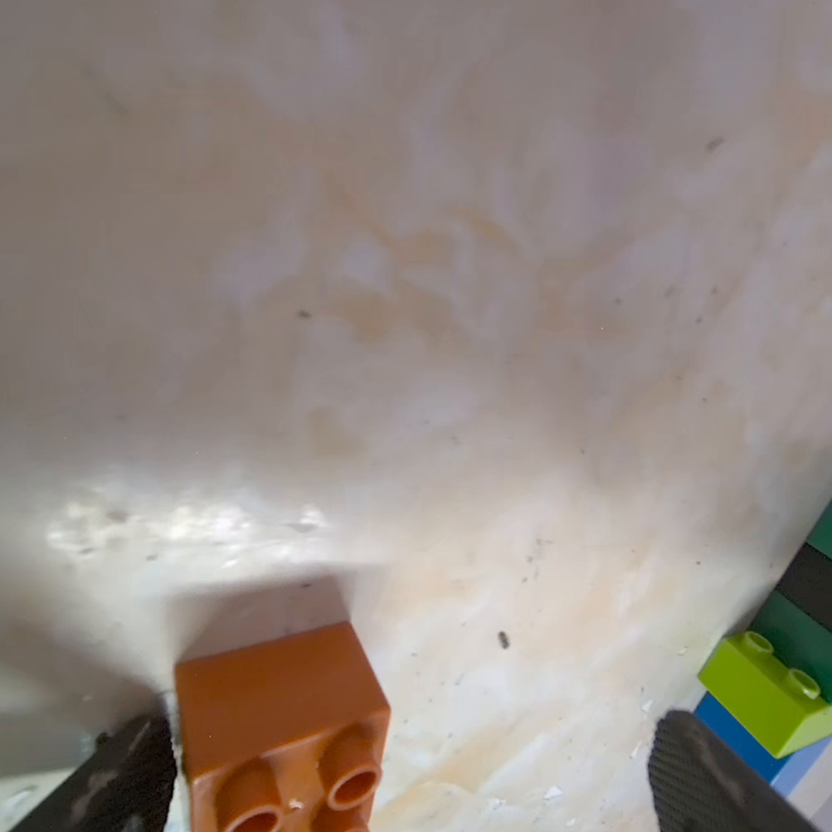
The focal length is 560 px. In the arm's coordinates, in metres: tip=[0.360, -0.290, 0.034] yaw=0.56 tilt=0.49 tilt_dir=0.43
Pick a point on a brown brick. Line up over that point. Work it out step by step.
Brown brick: at (284, 732)
Going straight down, the gripper lands at: (398, 737)
Error right in the picture ≈ -0.019 m
Error up in the picture ≈ 0.011 m
Picture right, in the arm's axes = (cos(yaw), sin(yaw)) = (cos(0.56), sin(0.56)) = (0.847, 0.531)
Picture up, in the arm's axes = (-sin(yaw), cos(yaw)) = (-0.531, 0.847)
Move = error right · picture right + error up · picture up = -0.019 · (0.847, 0.531) + 0.011 · (-0.531, 0.847) = (-0.022, -0.001) m
Goal = tip + move = (0.360, -0.290) + (-0.022, -0.001) = (0.338, -0.291) m
Distance to move = √((-0.022)² + (-0.001)²) = 0.022 m
Lined up to begin with (within 0.02 m)? 0.022 ≥ 0.02, so no
